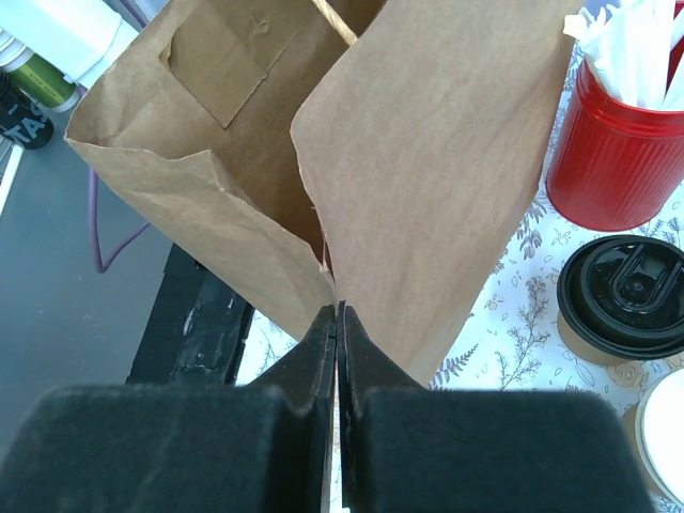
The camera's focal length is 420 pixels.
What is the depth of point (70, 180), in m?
0.637
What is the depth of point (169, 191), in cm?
14.8
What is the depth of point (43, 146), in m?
0.690
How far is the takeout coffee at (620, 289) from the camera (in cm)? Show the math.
True size: about 8.2 cm
Opposite edges: (620, 235), (620, 357)
Size in pixels = 357 - 235 = 122 px
Distance from the camera = focal length * true size / size in pixels = 420 * 8.2 / 122 = 28.2 cm
